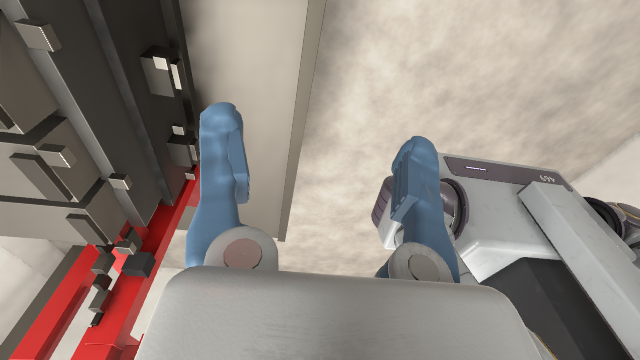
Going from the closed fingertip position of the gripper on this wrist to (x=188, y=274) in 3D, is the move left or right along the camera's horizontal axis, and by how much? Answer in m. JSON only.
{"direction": "left", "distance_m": 0.025}

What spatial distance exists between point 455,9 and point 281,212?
1503mm

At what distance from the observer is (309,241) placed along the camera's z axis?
3275 mm

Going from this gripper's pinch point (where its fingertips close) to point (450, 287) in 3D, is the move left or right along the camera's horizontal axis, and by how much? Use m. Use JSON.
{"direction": "right", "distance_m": 0.026}

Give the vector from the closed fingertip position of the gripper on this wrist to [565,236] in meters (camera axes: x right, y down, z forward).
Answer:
(0.345, 0.100, 0.239)

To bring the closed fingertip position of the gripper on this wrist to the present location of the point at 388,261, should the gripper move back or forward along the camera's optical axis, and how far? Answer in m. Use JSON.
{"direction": "back", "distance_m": 0.043}

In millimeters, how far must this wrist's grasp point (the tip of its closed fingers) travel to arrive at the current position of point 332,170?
2229

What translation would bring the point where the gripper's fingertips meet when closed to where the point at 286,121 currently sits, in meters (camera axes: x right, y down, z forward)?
(-0.135, -0.214, 0.897)

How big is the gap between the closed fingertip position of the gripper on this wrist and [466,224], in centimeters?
36.1

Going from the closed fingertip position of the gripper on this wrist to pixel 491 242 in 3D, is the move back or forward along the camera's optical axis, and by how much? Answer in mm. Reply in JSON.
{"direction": "forward", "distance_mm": 250}

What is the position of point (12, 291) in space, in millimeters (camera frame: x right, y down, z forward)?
(-3405, 1235, 2824)

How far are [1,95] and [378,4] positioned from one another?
1552mm

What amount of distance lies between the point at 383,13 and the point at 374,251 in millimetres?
2834

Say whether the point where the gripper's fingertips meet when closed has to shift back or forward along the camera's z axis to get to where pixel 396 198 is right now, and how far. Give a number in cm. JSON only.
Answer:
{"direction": "back", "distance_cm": 1.7}

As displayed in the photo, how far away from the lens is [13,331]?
102.53 inches

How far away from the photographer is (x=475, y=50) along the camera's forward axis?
159.3 cm

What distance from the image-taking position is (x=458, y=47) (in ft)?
5.180

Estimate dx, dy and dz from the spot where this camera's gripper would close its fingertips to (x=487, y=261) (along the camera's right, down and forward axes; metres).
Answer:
(0.265, 0.149, 0.284)

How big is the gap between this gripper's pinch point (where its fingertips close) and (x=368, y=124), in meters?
1.944

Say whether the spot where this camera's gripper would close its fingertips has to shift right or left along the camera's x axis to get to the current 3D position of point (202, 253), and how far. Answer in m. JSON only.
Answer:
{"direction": "left", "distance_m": 0.031}
